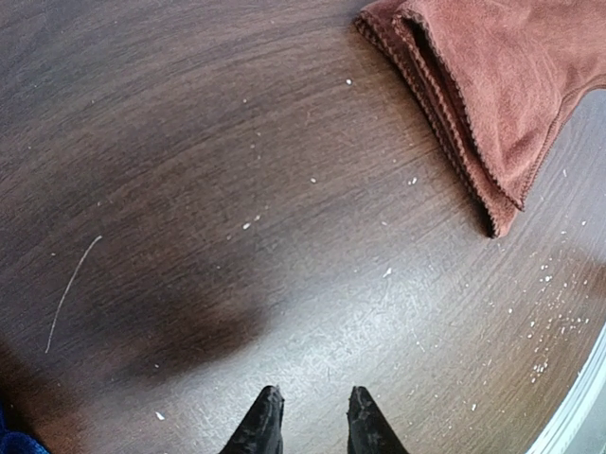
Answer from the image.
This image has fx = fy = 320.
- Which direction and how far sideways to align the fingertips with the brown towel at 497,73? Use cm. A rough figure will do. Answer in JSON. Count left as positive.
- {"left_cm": -12}
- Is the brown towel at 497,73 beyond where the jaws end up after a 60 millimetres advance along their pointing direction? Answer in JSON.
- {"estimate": true}
